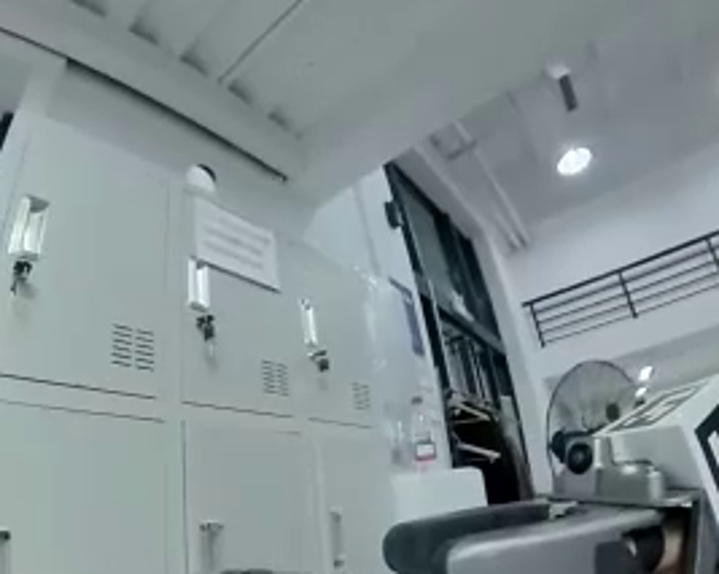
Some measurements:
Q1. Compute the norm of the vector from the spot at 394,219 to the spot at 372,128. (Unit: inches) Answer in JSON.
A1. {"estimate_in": 49.7}

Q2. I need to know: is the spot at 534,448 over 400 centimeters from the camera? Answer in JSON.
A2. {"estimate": true}

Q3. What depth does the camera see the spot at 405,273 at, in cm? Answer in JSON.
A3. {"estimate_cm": 283.4}

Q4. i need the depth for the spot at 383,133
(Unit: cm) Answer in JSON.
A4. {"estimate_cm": 179.6}

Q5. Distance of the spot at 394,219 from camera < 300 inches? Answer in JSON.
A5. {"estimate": true}

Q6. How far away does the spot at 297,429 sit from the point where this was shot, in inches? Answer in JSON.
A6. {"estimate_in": 28.0}

